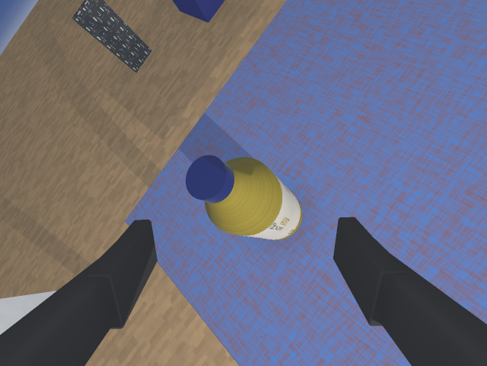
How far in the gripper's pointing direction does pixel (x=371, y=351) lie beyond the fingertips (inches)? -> 3.0 in
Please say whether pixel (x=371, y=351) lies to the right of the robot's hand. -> yes
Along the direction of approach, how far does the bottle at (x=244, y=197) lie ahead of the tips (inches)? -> 2.5 in
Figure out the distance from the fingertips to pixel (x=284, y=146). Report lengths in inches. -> 9.7 in
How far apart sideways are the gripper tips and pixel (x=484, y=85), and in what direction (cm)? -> right: 26.5 cm
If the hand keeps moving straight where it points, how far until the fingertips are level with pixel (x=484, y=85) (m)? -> 0.191 m
